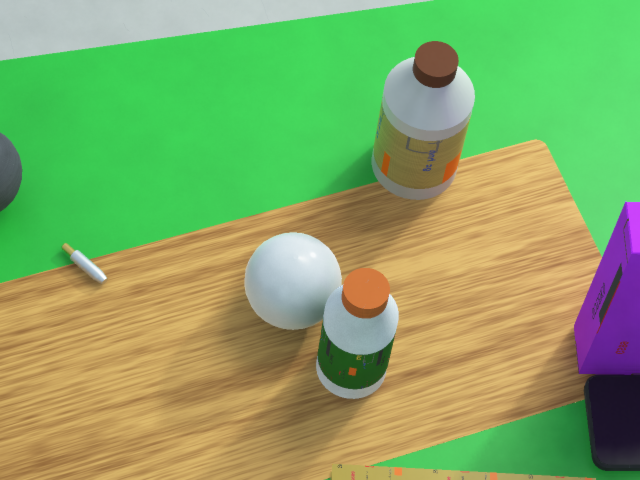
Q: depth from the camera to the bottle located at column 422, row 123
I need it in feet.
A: approx. 4.0 feet
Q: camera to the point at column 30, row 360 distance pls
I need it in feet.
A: approx. 4.0 feet
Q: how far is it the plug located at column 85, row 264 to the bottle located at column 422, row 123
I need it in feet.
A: approx. 0.8 feet
